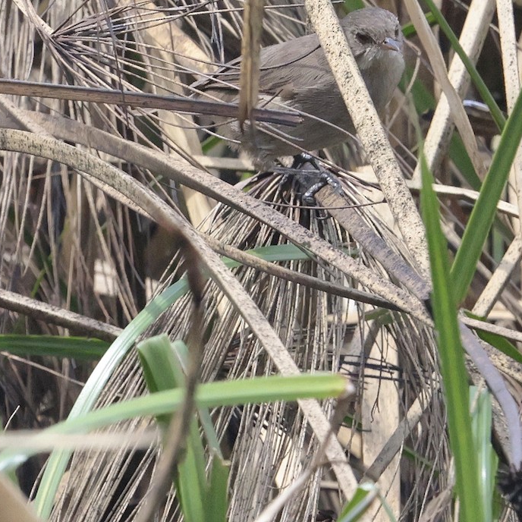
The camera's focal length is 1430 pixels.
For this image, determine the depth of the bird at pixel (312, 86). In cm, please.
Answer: Approx. 73.1 centimeters.
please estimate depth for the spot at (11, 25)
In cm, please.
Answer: Approx. 69.1 centimeters.
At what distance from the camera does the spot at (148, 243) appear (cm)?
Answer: Approx. 73.3 centimeters.
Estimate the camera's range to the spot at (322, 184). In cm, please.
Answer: Approx. 62.6 centimeters.
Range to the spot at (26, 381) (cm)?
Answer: Approx. 71.9 centimeters.
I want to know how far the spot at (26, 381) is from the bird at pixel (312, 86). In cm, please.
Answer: Approx. 20.6 centimeters.
